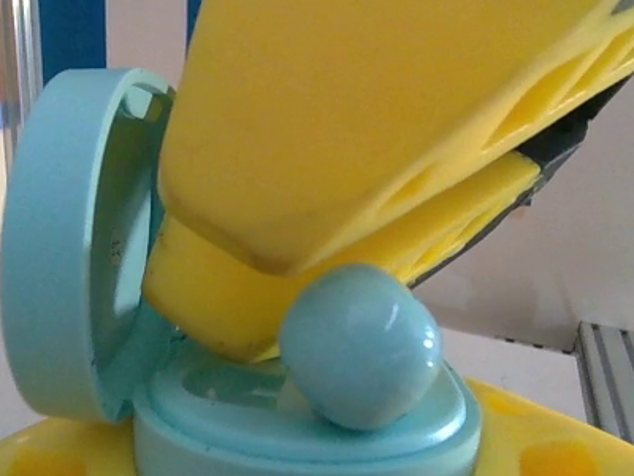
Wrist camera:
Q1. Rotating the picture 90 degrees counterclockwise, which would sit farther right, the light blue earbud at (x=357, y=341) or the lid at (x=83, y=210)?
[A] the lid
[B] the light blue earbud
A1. [B]

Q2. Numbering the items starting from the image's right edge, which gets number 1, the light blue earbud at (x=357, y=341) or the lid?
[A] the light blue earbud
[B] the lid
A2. [A]

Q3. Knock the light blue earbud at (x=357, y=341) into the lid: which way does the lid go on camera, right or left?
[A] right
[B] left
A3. [B]

